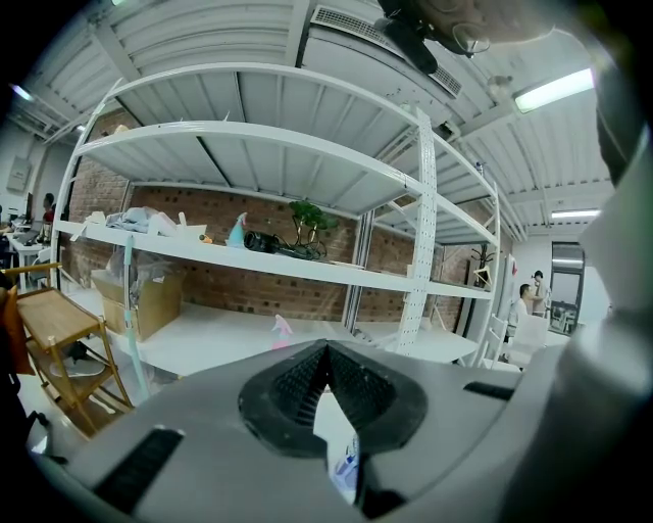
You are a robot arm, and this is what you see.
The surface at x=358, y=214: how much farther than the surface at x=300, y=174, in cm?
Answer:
40.3 cm.
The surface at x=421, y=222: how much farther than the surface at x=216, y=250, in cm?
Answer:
18.9 cm.
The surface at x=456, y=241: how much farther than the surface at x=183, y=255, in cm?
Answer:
83.7 cm.
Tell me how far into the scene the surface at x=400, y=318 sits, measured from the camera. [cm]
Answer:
140.7 cm.
